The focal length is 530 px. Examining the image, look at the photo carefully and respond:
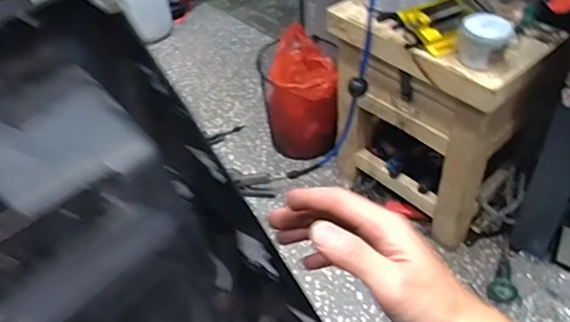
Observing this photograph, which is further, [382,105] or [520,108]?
[382,105]

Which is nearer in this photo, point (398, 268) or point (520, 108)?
point (398, 268)

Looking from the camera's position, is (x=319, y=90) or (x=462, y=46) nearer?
(x=462, y=46)

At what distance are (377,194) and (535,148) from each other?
495 millimetres

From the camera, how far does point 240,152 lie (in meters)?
1.838

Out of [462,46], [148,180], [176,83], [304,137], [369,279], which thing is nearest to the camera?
[148,180]

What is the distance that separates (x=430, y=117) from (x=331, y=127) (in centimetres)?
41.2

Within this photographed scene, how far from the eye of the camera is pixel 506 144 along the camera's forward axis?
1389 millimetres

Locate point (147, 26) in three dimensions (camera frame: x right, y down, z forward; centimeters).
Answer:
(-57.6, -56.4, 224.0)

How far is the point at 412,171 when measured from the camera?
1.592 m

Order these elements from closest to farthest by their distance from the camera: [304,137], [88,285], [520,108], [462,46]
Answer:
1. [88,285]
2. [462,46]
3. [520,108]
4. [304,137]

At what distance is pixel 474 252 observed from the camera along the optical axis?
1.520 m

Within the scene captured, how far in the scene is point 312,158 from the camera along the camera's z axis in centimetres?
177.4

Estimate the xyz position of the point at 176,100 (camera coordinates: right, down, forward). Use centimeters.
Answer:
(-7.2, -4.1, 35.5)

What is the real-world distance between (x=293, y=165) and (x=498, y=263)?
71.0 cm

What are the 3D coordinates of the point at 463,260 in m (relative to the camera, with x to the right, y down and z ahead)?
(0.518, 0.289, 1.497)

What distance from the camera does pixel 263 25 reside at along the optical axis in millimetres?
2401

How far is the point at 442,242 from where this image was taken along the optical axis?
59.96 inches

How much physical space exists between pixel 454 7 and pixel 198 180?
3.162ft

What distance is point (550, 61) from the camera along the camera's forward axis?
1.100 meters

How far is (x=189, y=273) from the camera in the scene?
232 millimetres

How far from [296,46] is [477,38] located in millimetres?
727

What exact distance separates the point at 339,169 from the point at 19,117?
4.856 ft
